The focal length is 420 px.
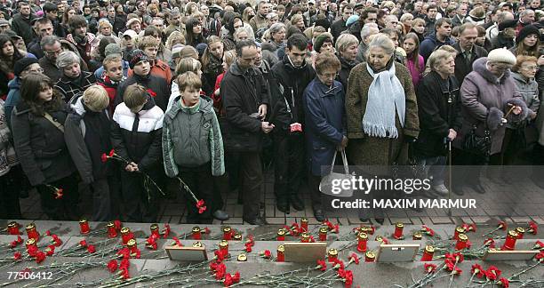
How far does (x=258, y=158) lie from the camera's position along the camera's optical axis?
4.70 meters

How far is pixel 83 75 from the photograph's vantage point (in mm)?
5117

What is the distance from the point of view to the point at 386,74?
14.2 ft

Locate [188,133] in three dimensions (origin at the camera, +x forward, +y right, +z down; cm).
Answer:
(418, -83, -10)

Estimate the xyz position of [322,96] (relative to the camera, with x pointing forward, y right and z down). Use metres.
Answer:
(4.53, 0.54, -0.51)

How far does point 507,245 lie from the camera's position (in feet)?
11.3

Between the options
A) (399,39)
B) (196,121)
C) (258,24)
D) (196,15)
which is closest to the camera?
(196,121)

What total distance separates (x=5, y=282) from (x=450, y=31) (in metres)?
6.70

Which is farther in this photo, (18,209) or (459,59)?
(459,59)

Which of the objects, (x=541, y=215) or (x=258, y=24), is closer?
(x=541, y=215)

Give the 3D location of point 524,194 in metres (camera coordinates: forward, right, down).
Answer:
(5.55, 3.35, 0.67)

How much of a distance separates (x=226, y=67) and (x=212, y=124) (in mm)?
1299

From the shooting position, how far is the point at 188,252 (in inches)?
127

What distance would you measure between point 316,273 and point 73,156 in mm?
2760

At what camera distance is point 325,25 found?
864 cm

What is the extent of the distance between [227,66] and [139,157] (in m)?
1.64

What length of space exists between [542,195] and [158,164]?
4949 mm

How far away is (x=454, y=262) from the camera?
10.5 ft

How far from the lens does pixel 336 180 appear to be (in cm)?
467

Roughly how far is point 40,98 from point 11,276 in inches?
71.1

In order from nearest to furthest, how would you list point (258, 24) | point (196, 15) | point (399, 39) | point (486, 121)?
point (486, 121)
point (399, 39)
point (196, 15)
point (258, 24)

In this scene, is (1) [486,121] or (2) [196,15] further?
(2) [196,15]

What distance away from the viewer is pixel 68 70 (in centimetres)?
488
